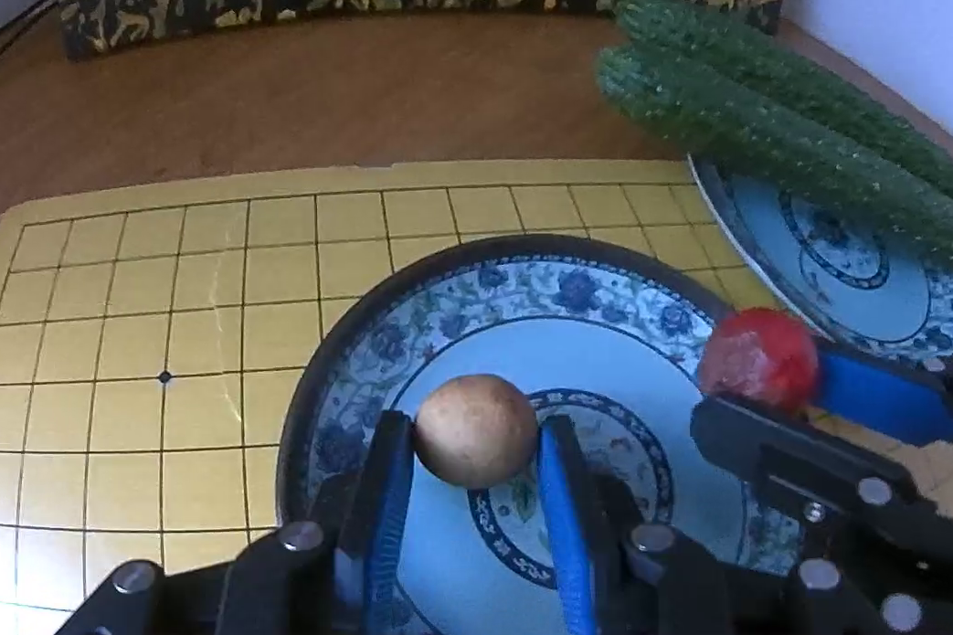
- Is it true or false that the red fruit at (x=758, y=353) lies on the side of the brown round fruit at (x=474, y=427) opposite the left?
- True
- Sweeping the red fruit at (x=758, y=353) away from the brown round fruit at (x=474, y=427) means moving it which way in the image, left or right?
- Right
